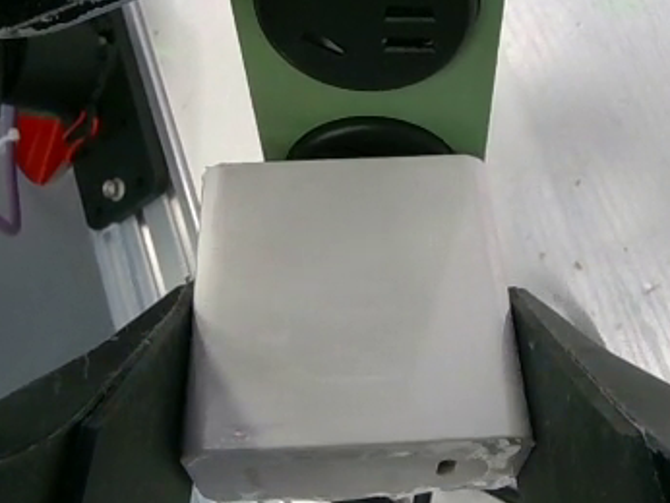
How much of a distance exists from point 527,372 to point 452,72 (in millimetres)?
53

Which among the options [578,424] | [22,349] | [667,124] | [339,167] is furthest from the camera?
[22,349]

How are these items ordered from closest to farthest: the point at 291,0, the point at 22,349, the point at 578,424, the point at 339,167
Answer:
the point at 578,424
the point at 291,0
the point at 339,167
the point at 22,349

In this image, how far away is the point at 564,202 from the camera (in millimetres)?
305

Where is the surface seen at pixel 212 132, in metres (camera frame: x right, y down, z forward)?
(-0.068, -0.067, 0.425)

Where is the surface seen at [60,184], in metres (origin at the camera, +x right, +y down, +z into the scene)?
(-0.180, -0.044, 0.508)

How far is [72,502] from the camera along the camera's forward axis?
0.254 ft

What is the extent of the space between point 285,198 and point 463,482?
0.06 m

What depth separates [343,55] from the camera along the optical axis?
0.12 m

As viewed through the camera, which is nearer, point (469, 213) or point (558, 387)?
point (558, 387)

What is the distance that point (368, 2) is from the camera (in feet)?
0.38

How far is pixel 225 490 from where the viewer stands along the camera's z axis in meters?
0.12

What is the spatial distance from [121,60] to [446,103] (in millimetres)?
355

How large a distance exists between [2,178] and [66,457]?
51.6cm

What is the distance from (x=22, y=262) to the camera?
1.757ft

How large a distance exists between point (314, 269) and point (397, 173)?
25mm

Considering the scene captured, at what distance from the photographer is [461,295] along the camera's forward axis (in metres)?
0.12

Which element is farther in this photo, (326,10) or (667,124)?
(667,124)

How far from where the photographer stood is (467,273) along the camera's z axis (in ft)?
0.42

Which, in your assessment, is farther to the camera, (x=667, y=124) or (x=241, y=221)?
(x=667, y=124)

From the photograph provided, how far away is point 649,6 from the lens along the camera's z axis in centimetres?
28.2

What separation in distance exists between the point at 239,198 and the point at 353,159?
0.02 meters

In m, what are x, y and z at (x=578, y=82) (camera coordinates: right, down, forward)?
(0.098, -0.068, 0.300)
